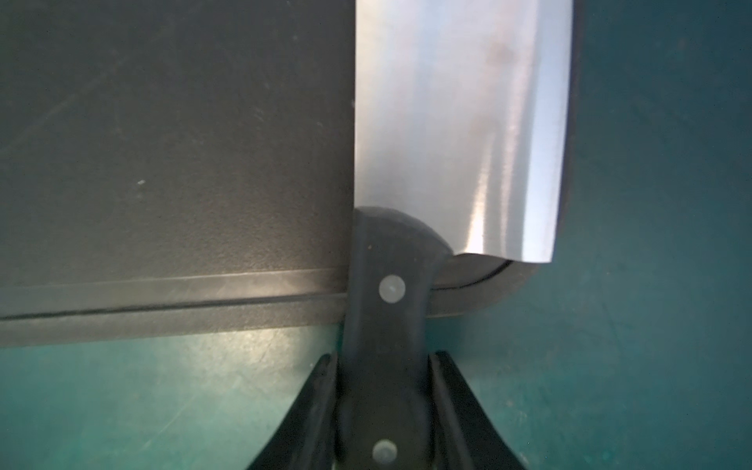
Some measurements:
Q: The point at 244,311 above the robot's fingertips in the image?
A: yes
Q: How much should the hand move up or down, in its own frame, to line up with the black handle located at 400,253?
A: up 0.043 meters
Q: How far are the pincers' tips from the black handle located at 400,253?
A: ~0.045 meters
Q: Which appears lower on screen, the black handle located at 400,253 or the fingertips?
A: the fingertips
